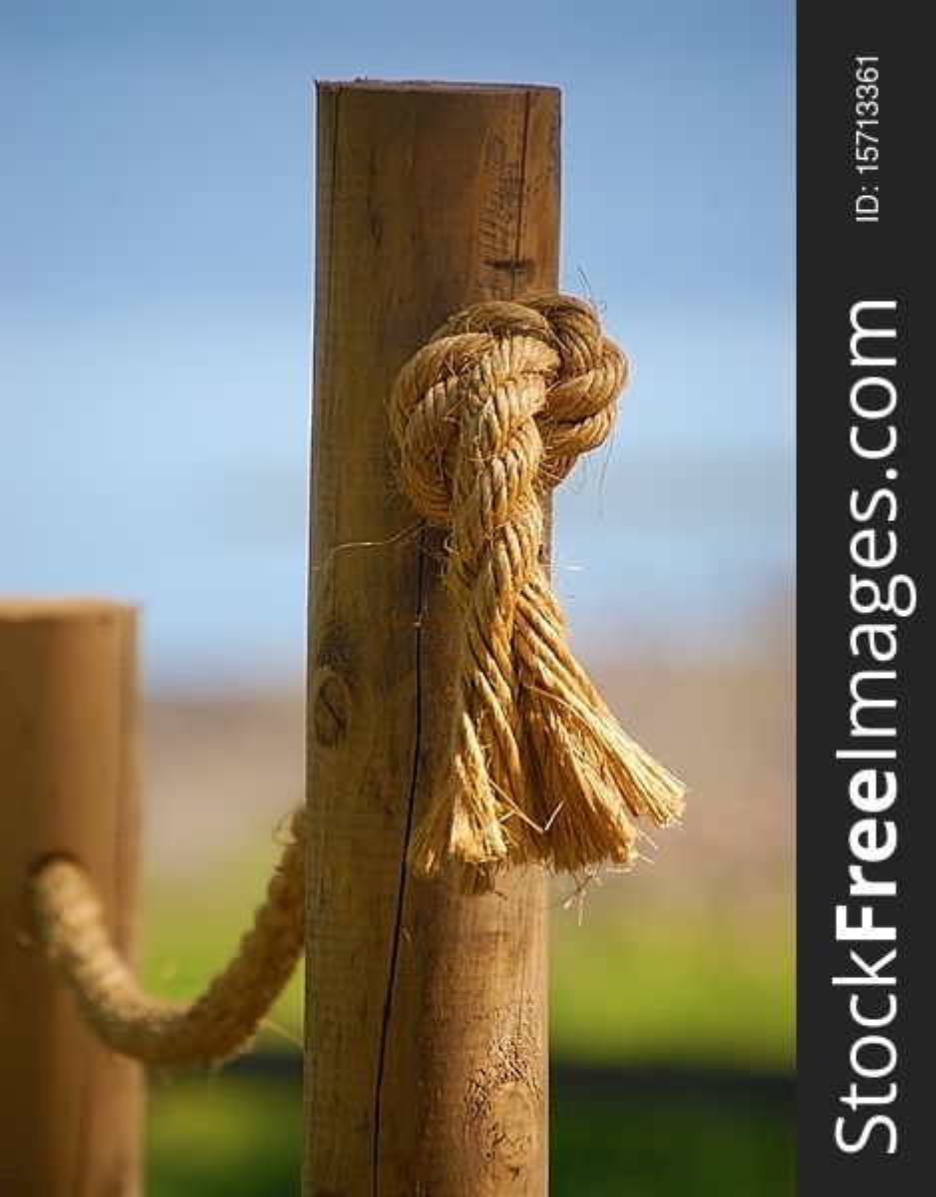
### Checking: how far is the wooden post near 392,665 from my camera right now? A rough figure will do. Tell me briefly.
Maybe 4 feet.

